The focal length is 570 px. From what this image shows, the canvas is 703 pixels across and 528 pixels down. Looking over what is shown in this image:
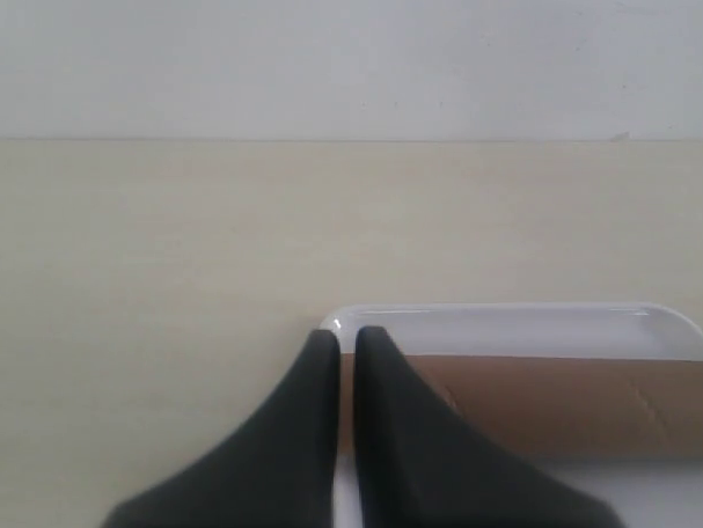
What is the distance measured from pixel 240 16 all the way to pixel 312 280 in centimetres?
31.7

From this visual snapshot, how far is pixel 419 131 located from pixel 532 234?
8.70 inches

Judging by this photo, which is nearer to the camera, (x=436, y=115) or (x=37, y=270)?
(x=37, y=270)

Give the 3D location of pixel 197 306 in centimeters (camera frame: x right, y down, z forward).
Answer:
(-11.3, 3.1, 42.1)

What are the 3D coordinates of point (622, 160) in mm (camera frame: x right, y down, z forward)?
(302, -116, 638)

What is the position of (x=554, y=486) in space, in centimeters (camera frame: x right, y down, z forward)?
(2.1, 2.3, 6.1)

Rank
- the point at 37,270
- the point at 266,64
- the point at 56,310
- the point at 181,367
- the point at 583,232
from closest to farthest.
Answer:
1. the point at 181,367
2. the point at 56,310
3. the point at 37,270
4. the point at 583,232
5. the point at 266,64

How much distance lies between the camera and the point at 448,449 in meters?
0.072

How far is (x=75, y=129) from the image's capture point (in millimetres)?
657

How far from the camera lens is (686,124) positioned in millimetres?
671

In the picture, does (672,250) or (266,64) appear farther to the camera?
(266,64)

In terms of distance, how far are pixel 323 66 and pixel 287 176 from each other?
0.133m

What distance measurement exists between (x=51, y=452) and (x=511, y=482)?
0.323 m

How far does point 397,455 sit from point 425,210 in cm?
48.1

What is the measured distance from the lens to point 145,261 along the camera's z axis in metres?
0.467

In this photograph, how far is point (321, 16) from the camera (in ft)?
1.937

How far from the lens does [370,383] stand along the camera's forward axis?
0.093 m

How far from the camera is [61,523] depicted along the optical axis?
28.5 cm

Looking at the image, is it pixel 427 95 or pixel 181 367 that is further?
pixel 427 95

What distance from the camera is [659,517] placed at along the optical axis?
11.55 inches

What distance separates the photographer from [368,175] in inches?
23.66

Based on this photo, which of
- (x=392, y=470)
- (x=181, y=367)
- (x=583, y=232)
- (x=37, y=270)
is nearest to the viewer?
(x=392, y=470)

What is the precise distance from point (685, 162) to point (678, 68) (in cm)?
10.4
